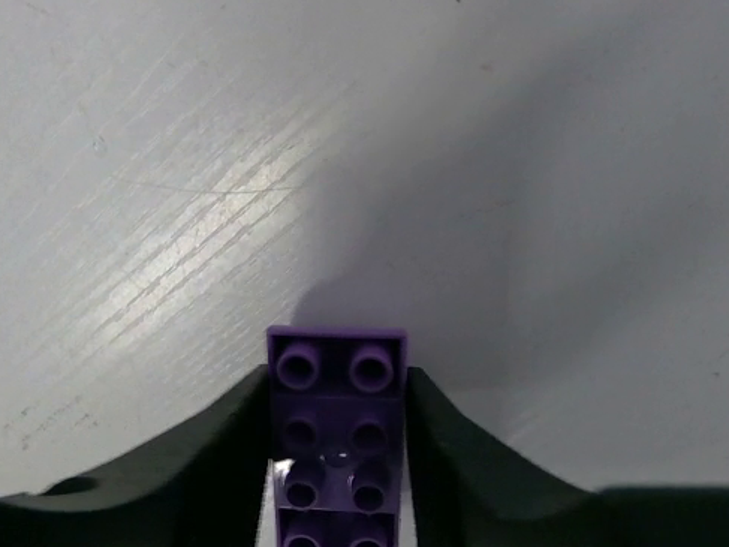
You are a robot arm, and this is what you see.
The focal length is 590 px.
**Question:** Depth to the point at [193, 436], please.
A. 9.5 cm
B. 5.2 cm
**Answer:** A

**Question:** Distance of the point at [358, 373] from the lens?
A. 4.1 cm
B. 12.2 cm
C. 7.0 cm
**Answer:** B

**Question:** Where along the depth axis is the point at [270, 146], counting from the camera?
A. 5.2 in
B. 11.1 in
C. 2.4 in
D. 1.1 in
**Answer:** A

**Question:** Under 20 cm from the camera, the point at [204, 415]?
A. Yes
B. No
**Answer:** A

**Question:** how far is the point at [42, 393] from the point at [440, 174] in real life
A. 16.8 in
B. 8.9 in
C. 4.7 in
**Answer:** C

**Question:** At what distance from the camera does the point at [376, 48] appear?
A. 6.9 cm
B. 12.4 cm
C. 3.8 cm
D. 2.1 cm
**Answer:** B

